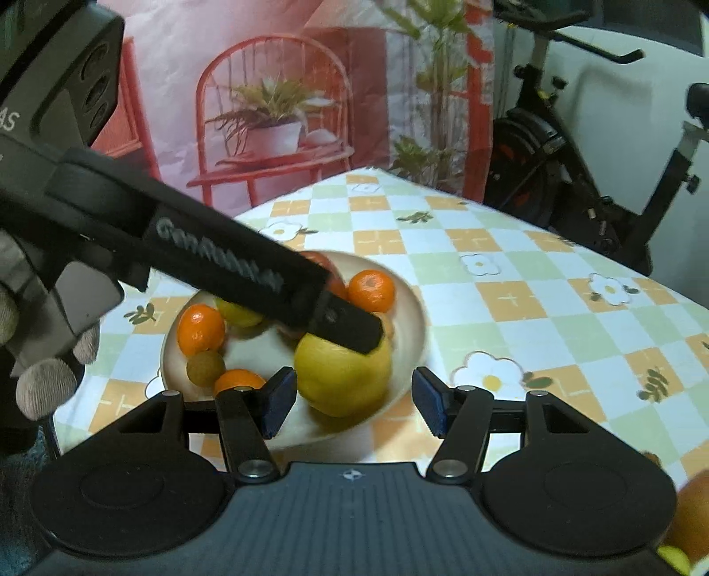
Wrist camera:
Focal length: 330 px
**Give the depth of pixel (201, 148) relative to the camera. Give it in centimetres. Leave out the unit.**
70.8

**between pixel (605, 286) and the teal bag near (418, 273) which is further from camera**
No teal bag in view.

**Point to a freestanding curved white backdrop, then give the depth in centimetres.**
Can't see any freestanding curved white backdrop.

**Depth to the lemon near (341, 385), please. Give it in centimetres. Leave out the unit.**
15.6

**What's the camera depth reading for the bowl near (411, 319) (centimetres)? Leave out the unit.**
23.4

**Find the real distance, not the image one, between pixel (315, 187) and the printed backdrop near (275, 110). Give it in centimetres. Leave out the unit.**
38.0

